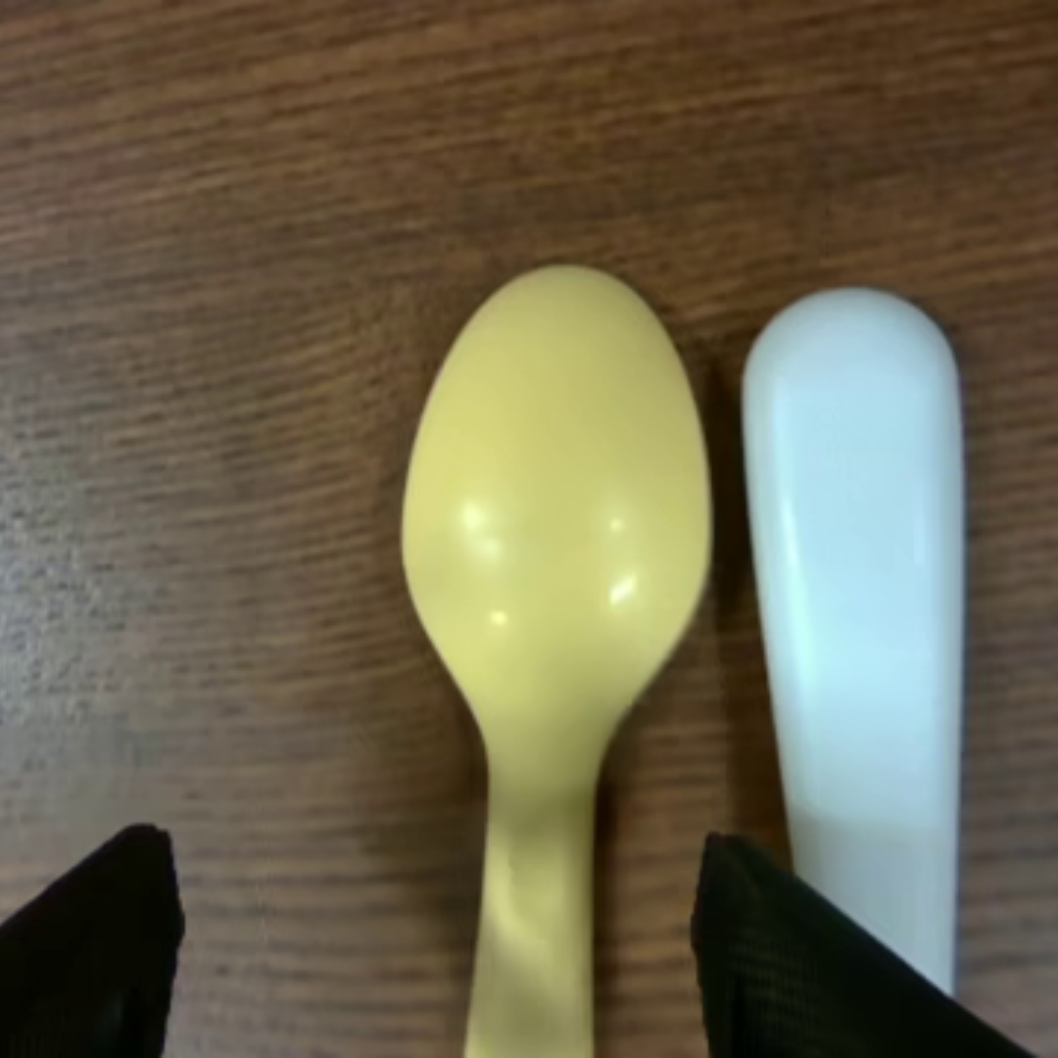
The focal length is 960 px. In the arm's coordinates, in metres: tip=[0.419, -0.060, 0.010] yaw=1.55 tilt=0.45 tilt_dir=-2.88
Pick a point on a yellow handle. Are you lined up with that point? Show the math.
Yellow handle: at (533, 994)
Going straight down, the gripper lands at: (457, 813)
Gap right in the picture: about 0.009 m
Gap up in the picture: about -0.019 m
Picture right, in the arm's axes = (cos(yaw), sin(yaw)) = (cos(1.55), sin(1.55)) = (0.021, 1.000)
Picture up, in the arm's axes = (-sin(yaw), cos(yaw)) = (-1.000, 0.021)
Move = gap right * picture right + gap up * picture up = 0.009 * (0.021, 1.000) + (-0.019) * (-1.000, 0.021) = (0.019, 0.009) m
New position = tip + move = (0.419, -0.060) + (0.019, 0.009) = (0.438, -0.051) m
Distance to move = sqrt(0.019^2 + 0.009^2) = 0.021 m
Lined up (within 0.02 m)? 0.021 >= 0.02, so no
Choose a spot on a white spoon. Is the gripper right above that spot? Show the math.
White spoon: at (850, 383)
Going straight down, the gripper lands at: (457, 813)
Gap right in the picture: about 0.042 m
Gap up in the picture: about 0.050 m
Picture right, in the arm's axes = (cos(yaw), sin(yaw)) = (cos(1.55), sin(1.55)) = (0.021, 1.000)
Picture up, in the arm's axes = (-sin(yaw), cos(yaw)) = (-1.000, 0.021)
Move = gap right * picture right + gap up * picture up = 0.042 * (0.021, 1.000) + 0.050 * (-1.000, 0.021) = (-0.049, 0.043) m
New position = tip + move = (0.419, -0.060) + (-0.049, 0.043) = (0.370, -0.017) m
Distance to move = sqrt((-0.049)^2 + 0.043^2) = 0.065 m
Lined up (within 0.02 m)? 0.065 >= 0.02, so no
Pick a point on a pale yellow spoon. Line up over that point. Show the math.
Pale yellow spoon: at (556, 501)
Going straight down, the gripper lands at: (457, 813)
Gap right in the picture: about 0.011 m
Gap up in the picture: about 0.037 m
Picture right, in the arm's axes = (cos(yaw), sin(yaw)) = (cos(1.55), sin(1.55)) = (0.021, 1.000)
Picture up, in the arm's axes = (-sin(yaw), cos(yaw)) = (-1.000, 0.021)
Move = gap right * picture right + gap up * picture up = 0.011 * (0.021, 1.000) + 0.037 * (-1.000, 0.021) = (-0.037, 0.012) m
New position = tip + move = (0.419, -0.060) + (-0.037, 0.012) = (0.382, -0.048) m
Distance to move = sqrt((-0.037)^2 + 0.012^2) = 0.039 m
Lined up to begin with (within 0.02 m)? 0.039 >= 0.02, so no
